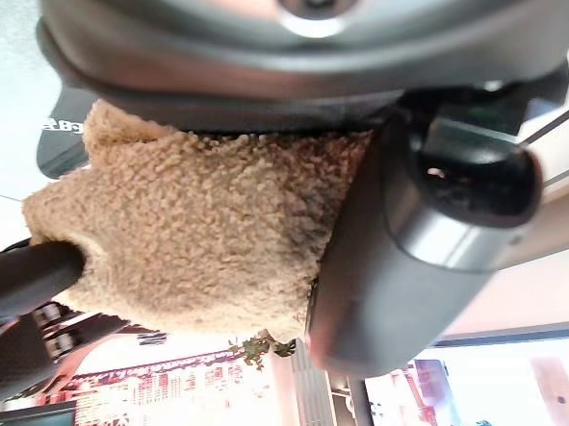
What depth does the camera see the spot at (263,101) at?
I'd say 6.9 cm.

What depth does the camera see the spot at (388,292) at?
I'd say 6.9 cm.

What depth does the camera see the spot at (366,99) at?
I'd say 6.6 cm.

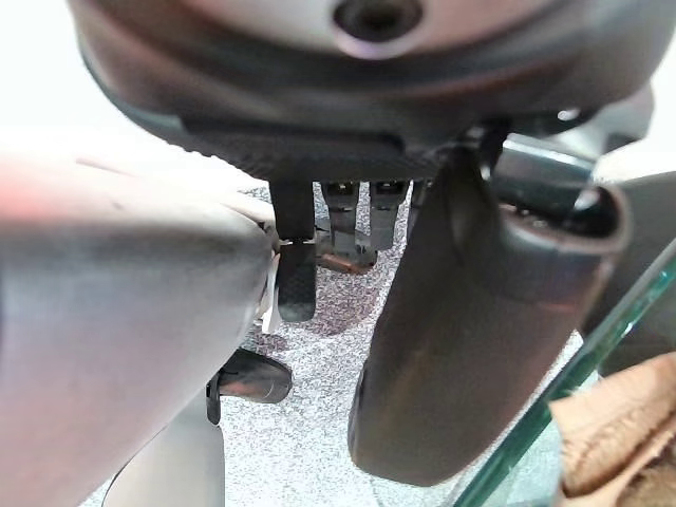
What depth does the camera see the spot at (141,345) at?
I'd say 7.7 cm.

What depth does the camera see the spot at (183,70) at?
I'd say 4.7 cm.

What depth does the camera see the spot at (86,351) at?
I'd say 6.6 cm.

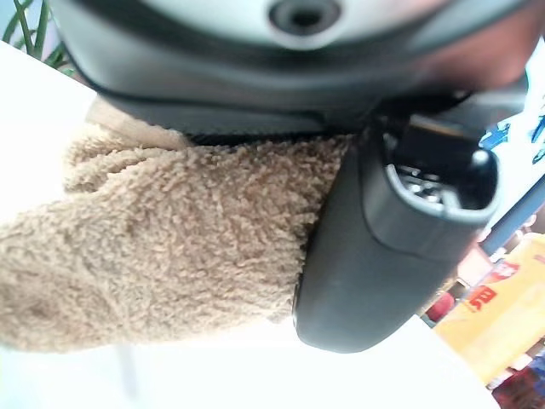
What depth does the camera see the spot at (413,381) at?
I'd say 17.8 cm.

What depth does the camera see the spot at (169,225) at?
I'd say 8.0 cm.

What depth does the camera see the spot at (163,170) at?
I'd say 7.7 cm.

